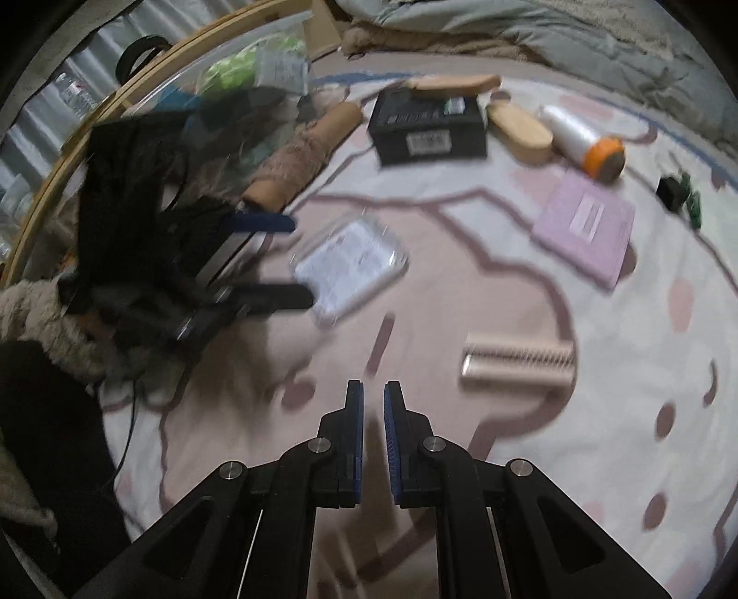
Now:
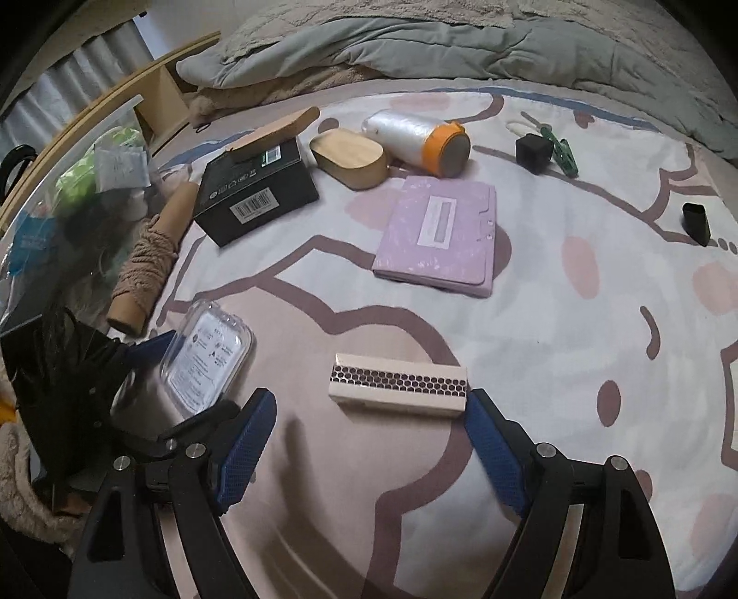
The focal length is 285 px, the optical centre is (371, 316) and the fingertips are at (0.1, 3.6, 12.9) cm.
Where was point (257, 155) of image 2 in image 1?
[436, 100]
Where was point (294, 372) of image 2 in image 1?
[441, 295]
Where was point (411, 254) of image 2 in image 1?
[562, 235]
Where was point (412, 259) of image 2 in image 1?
[562, 240]
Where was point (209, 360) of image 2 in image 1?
[352, 265]
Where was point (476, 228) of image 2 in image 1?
[614, 237]
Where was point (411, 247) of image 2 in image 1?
[563, 230]
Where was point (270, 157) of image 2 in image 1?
[453, 107]
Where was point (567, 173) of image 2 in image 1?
[692, 222]
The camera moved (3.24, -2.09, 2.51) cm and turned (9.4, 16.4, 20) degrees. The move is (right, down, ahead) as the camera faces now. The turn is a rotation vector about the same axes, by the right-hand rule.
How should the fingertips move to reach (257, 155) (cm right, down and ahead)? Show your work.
Match in image 1: (436, 100)
Lens distortion: too large to triangulate
Depth ≈ 19.9 cm
Right of the camera ≈ -9.6 cm
Down from the camera ≈ -13.7 cm
From the fingertips = (right, down, depth) - fingertips = (-9.6, -13.7, 19.9) - (0.1, 3.6, 12.9) = (-9.7, -17.3, 7.0) cm
Between the fingers? no
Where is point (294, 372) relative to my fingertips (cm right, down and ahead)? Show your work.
Match in image 1: (441, 295)
Lens distortion: too large to triangulate
Depth ≈ 14.3 cm
Right of the camera ≈ -4.0 cm
Down from the camera ≈ 2.9 cm
From the fingertips = (right, down, depth) - fingertips = (-4.0, 2.9, 14.3) - (0.1, 3.6, 12.9) = (-4.1, -0.7, 1.4) cm
Between the fingers? no
